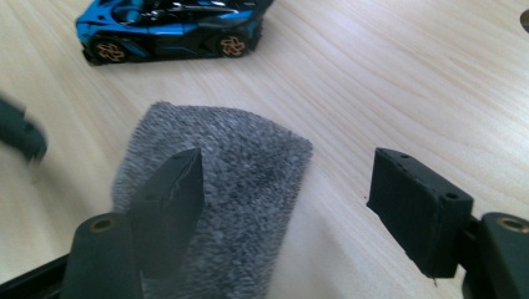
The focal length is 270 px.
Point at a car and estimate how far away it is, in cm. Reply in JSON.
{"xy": [171, 24], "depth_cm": 18.4}
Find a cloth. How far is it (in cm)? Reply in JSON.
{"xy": [218, 199], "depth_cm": 13.1}
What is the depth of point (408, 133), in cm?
16.8
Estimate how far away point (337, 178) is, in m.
0.15
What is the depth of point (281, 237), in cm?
13.4
